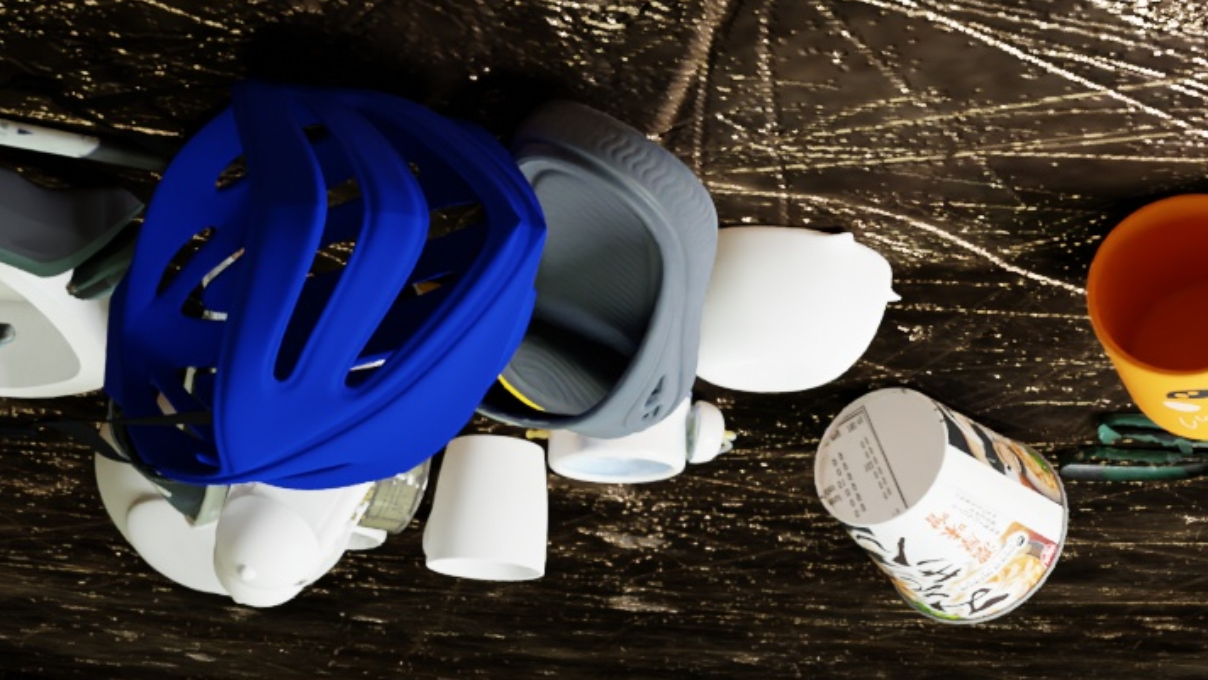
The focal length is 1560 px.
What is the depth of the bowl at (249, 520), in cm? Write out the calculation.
Endpoints: (96, 482), (360, 513)
Real size ≈ 17.4 cm
Apparent size = √((360 - 96)² + (513 - 482)²) = 266 px
Depth = focal length × real size / apparent size = 1560 × 17.4 / 266 = 102.0 cm
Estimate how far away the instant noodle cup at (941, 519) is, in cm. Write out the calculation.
Endpoints: (818, 443), (1057, 562)
Real size ≈ 15.9 cm
Apparent size = √((1057 - 818)² + (562 - 443)²) = 267 px
Depth = focal length × real size / apparent size = 1560 × 15.9 / 267 = 92.9 cm
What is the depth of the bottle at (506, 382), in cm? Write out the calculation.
Endpoints: (438, 281), (541, 413)
Real size ≈ 8.7 cm
Apparent size = √((541 - 438)² + (413 - 281)²) = 167 px
Depth = focal length × real size / apparent size = 1560 × 8.7 / 167 = 81.3 cm
